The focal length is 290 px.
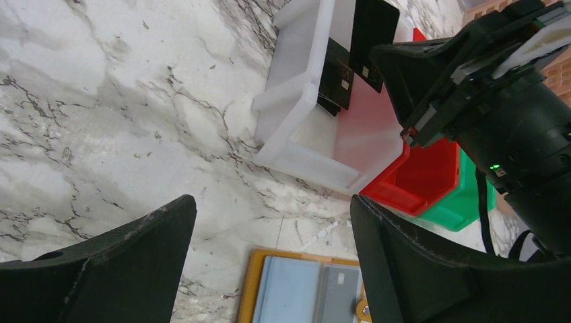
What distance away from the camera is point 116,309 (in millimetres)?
78

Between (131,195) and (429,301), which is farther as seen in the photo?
(131,195)

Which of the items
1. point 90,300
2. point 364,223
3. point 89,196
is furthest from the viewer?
point 89,196

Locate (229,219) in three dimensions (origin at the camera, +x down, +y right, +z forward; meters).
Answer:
(0.045, -0.049, 0.242)

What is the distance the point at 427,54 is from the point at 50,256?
21.8 centimetres

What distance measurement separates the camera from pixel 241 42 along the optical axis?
0.857 ft

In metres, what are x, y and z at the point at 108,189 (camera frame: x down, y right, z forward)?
(0.016, -0.118, 0.190)

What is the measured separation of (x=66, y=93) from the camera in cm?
18.0

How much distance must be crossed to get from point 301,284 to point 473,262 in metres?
0.232

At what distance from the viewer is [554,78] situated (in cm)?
58.5

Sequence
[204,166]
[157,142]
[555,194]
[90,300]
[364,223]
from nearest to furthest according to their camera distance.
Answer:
[90,300] < [364,223] < [555,194] < [157,142] < [204,166]

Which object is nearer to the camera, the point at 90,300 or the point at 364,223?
the point at 90,300

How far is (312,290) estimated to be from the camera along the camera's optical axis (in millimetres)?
284

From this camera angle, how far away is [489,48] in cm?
15.4

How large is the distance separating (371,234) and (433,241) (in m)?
0.033

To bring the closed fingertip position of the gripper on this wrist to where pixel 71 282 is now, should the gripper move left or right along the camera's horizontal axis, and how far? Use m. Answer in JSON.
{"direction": "left", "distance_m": 0.039}

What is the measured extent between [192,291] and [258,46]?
0.219 metres

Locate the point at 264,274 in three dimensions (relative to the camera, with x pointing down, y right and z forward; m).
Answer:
(0.093, -0.020, 0.247)

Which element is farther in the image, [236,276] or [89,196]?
[236,276]

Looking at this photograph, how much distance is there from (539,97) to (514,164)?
4.0 centimetres

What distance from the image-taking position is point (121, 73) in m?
0.200

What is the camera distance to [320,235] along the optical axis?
0.304 metres

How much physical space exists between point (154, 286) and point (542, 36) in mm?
213

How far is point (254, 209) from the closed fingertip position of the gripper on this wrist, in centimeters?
11.2

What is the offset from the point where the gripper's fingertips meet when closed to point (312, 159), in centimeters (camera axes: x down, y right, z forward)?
(-2.4, 2.7, 9.6)

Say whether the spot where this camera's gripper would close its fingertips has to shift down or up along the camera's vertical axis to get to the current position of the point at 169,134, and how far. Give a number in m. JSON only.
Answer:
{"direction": "up", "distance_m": 0.041}

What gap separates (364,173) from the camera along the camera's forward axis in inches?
11.02
